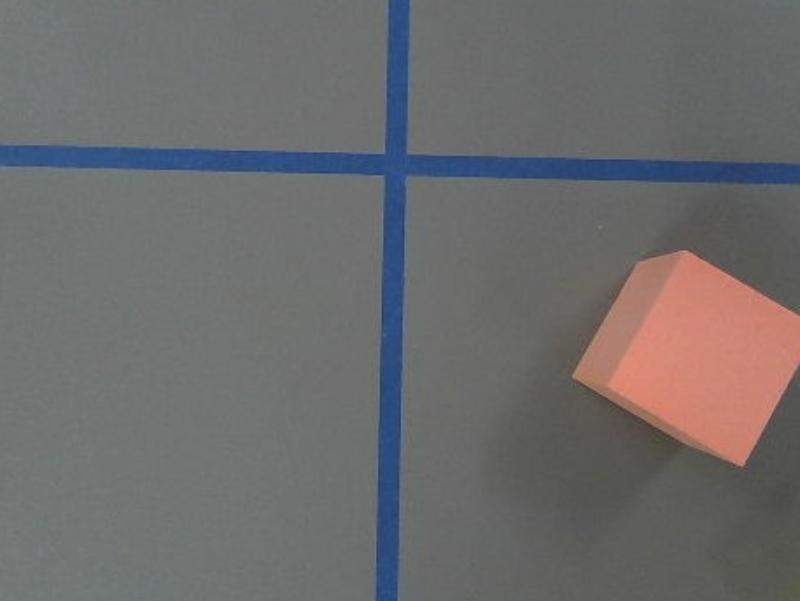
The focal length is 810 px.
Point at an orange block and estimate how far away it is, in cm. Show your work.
Position in the image: (695, 349)
Opposite edges: (614, 305), (777, 400)
Span in pixels = sqrt((777 - 614)**2 + (400 - 305)**2) = 189 px
Real span ~ 7.5 cm
Depth = focal length * real span / span in pixels = 810 * 7.5 / 189 = 32.1 cm
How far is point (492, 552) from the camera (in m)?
0.368
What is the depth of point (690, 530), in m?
0.369
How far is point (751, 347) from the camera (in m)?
0.312
